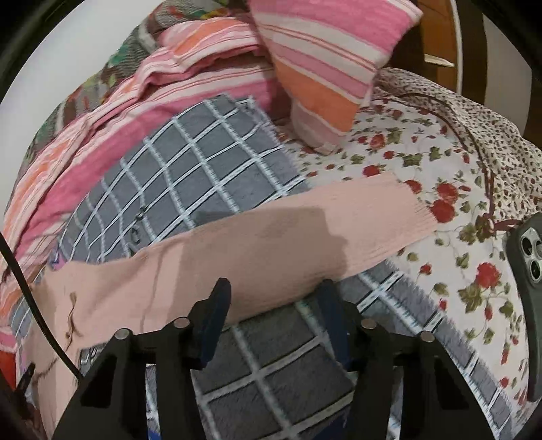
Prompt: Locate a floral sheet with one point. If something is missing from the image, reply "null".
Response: x=423, y=162

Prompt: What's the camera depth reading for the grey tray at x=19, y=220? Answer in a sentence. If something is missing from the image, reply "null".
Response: null

